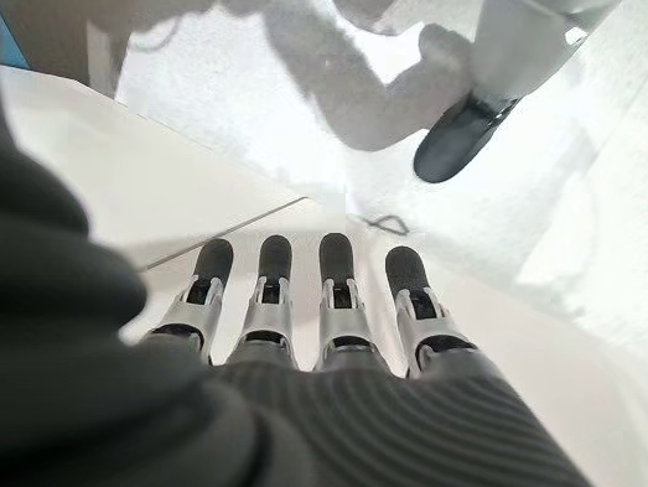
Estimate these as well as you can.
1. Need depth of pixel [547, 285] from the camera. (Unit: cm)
53.3 cm
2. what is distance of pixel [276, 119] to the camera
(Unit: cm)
56.1 cm
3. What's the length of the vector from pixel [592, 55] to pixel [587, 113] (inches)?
2.6 in
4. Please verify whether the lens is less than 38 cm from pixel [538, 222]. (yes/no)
No
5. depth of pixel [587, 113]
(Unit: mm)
505 mm
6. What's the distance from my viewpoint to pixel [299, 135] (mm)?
558 mm
